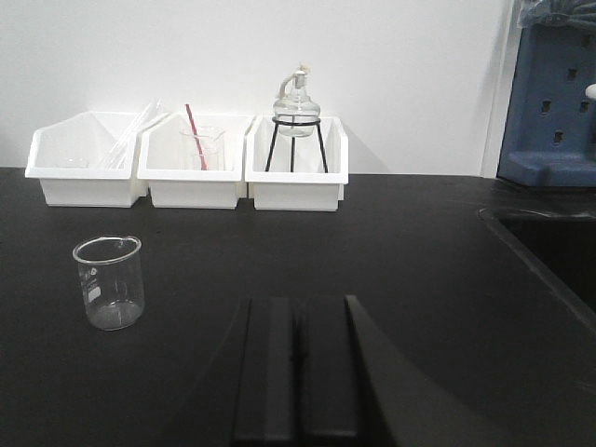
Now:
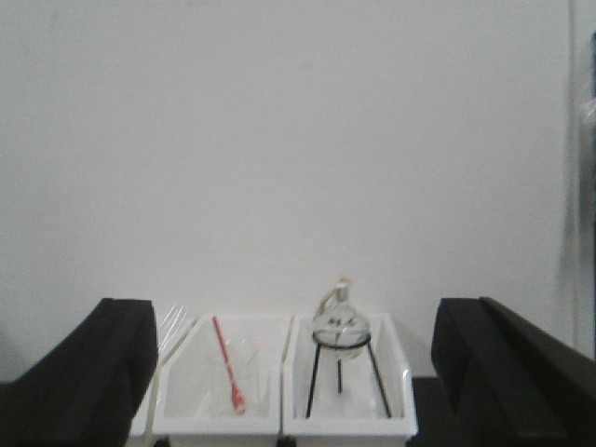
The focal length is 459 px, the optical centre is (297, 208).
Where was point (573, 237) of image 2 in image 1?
[500, 54]
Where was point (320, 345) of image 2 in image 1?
[278, 123]
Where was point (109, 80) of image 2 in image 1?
out of view
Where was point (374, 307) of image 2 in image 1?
[326, 112]
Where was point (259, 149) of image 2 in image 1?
out of view
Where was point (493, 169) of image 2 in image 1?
out of view
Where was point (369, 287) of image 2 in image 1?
[323, 93]
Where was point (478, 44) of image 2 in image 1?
out of view
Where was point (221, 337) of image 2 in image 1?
[191, 126]
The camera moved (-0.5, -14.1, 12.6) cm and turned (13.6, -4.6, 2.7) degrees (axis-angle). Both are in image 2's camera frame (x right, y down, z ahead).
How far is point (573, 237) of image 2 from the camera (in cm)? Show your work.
Match in image 1: (500, 54)
Lens distortion: small
Corrected for the turn = (500, 54) rotated by (-13.6, 4.6, -2.7) degrees = (529, 155)
Disparity in y = 155 − 237 = -82 px
Pixels from centre = 155 − 208 = -53 px
Depth = (focal length × move down − pixels from centre × move ahead) ÷ disparity = (459 × (-14.1) − (-53) × 12.6) ÷ (-82) = (-6471.9 − (-667.8)) ÷ (-82) = -5804.1 ÷ (-82) = 70.8 cm
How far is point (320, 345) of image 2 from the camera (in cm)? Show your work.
Match in image 1: (278, 123)
Lens distortion: small
Corrected for the turn = (278, 123) rotated by (-13.6, 4.6, -2.7) degrees = (314, 233)
Disparity in y = 233 − 345 = -112 px
Pixels from centre = 233 − 208 = 25 px
Depth = (focal length × move down − pixels from centre × move ahead) ÷ disparity = (459 × (-14.1) − 25 × 12.6) ÷ (-112) = (-6471.9 − 315) ÷ (-112) = -6786.9 ÷ (-112) = 60.6 cm
